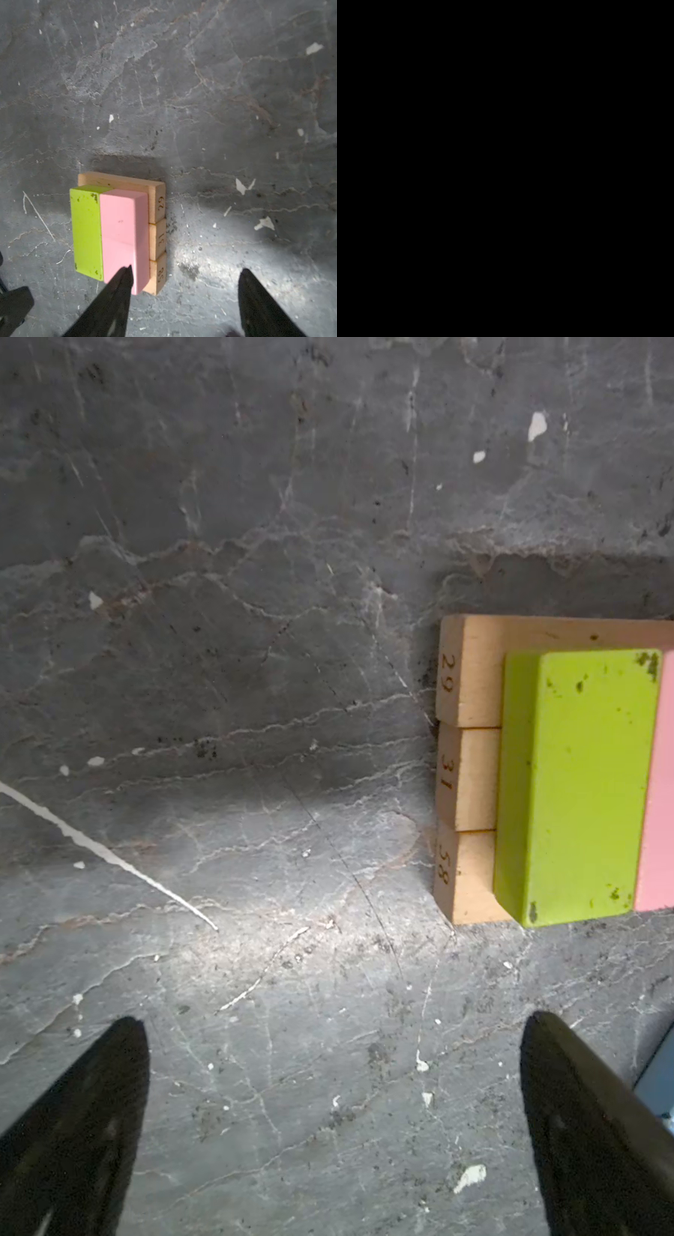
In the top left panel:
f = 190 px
Operator: Left or right: where is the pink bar near <124, 233> relative to the jaws?
Robot: left
Operator: Along the line the hand is pointing, how far ahead of the fingertips does the pink bar near <124, 233> lie?
Robot: 29 mm ahead.
